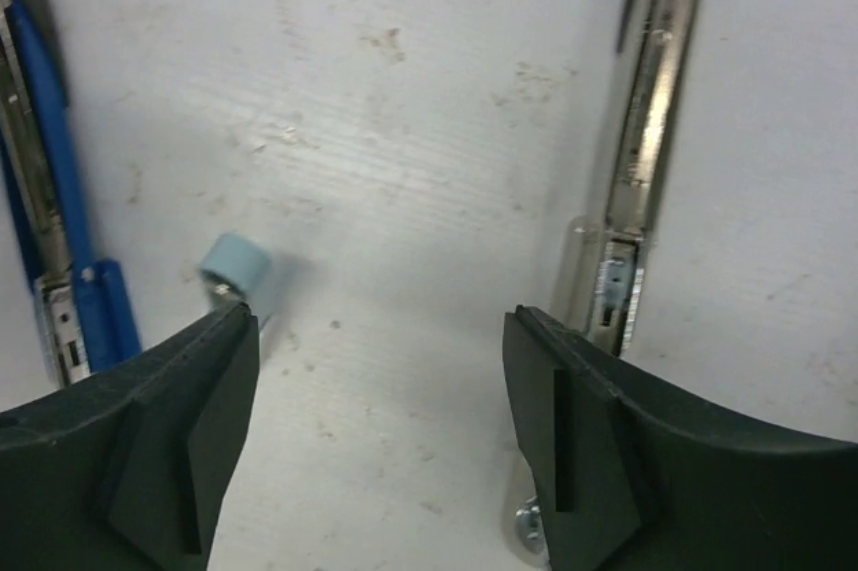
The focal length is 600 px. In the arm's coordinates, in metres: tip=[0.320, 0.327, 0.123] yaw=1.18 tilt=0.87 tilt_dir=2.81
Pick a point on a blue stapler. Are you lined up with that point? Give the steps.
Blue stapler: at (73, 279)
Spot straight below the gripper: (401, 280)
Error right in the image ≈ -0.138 m
Error up in the image ≈ 0.001 m
Image right, in the arm's axes = (cos(yaw), sin(yaw)) = (cos(1.18), sin(1.18)) = (0.381, 0.925)
Image up, in the arm's axes = (-sin(yaw), cos(yaw)) = (-0.925, 0.381)
Move = error right * image right + error up * image up = -0.138 * (0.381, 0.925) + 0.001 * (-0.925, 0.381) = (-0.054, -0.127) m
New position = tip + move = (0.320, 0.327) + (-0.054, -0.127) = (0.266, 0.200) m
Distance to move = sqrt((-0.054)^2 + (-0.127)^2) = 0.138 m
Lined up (within 0.02 m)? 0.138 >= 0.02, so no
